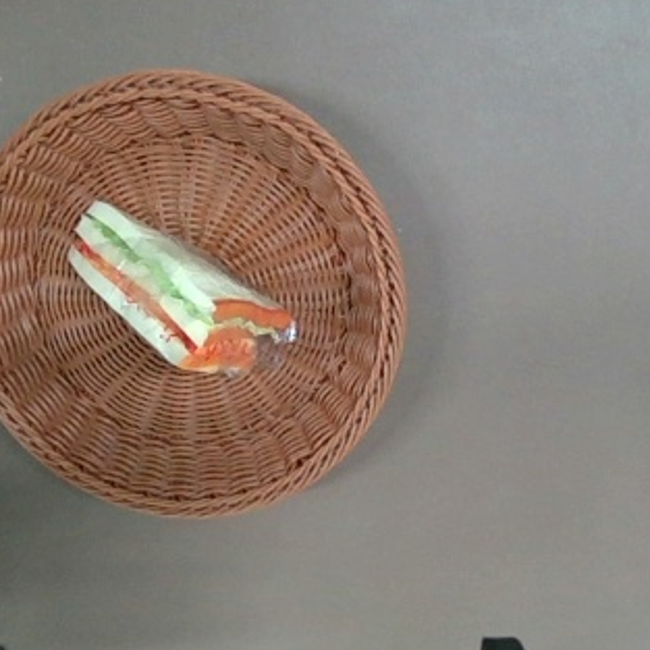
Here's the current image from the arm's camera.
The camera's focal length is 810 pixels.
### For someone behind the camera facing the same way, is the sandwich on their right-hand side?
no

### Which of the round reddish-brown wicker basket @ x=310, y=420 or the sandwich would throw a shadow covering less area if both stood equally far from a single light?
the sandwich

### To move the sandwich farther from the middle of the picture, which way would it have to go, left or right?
left

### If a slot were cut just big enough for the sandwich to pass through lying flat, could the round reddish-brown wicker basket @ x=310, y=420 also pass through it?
no

